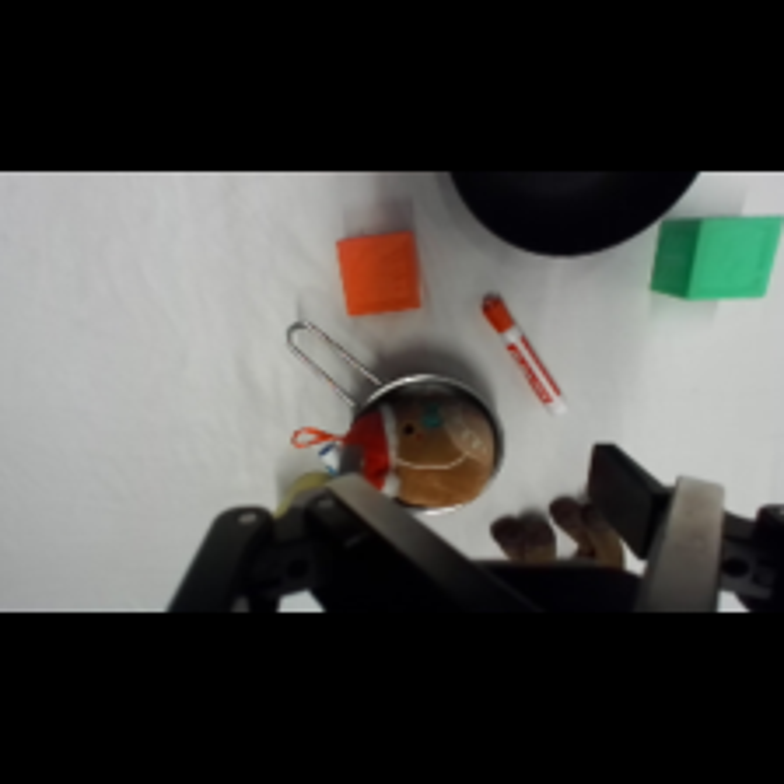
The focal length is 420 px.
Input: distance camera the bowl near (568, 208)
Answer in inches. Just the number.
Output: 12.8
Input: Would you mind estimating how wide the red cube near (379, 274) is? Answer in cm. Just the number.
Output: 5.6
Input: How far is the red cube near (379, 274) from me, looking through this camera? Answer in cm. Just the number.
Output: 30.9
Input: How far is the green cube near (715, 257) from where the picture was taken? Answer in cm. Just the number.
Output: 28.7
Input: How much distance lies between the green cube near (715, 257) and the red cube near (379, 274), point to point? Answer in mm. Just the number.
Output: 230
